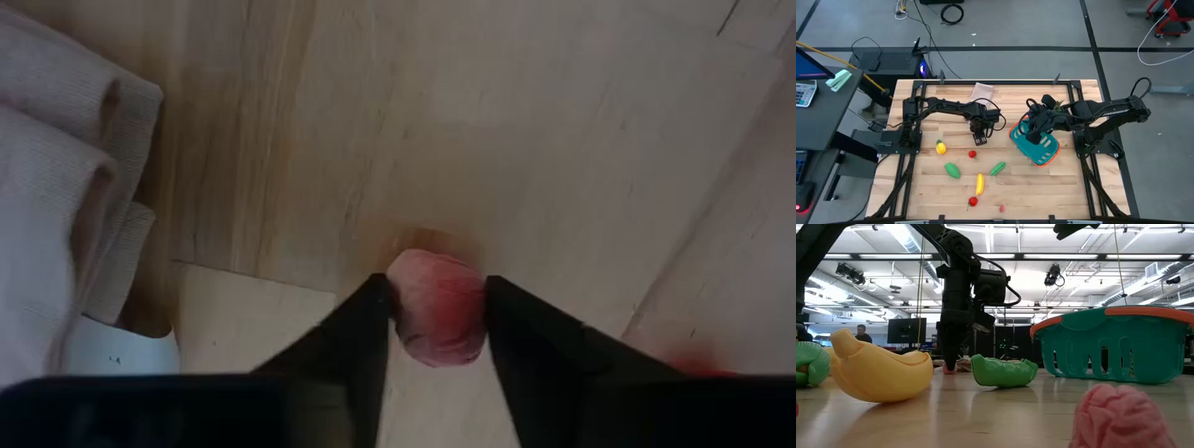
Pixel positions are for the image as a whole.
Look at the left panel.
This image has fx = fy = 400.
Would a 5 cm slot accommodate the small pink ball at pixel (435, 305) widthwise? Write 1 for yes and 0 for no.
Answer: 1
